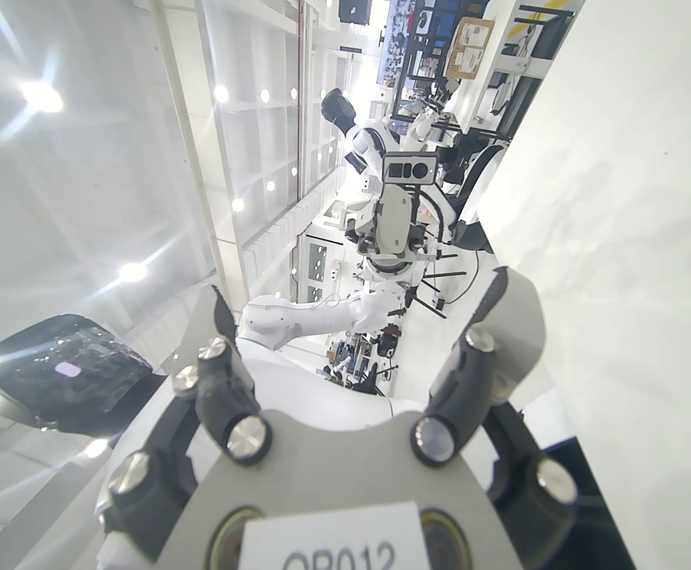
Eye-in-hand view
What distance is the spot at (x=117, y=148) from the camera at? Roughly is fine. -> 113 inches
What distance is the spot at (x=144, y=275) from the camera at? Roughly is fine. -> 148 inches
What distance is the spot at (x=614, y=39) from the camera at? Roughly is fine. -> 11 inches
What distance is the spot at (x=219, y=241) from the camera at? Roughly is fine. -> 182 inches
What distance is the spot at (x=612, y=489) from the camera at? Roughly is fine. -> 7 inches
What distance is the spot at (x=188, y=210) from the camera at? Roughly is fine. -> 159 inches
